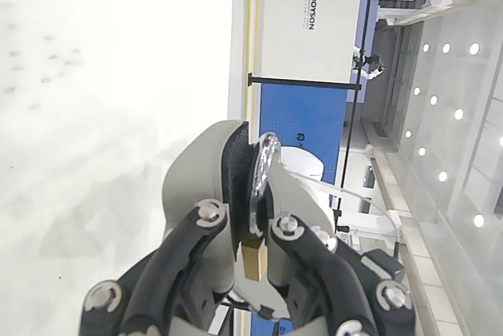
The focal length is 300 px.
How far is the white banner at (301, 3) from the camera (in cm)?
314.2
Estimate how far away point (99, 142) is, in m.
0.292
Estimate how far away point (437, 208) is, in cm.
556.8
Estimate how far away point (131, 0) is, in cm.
30.0
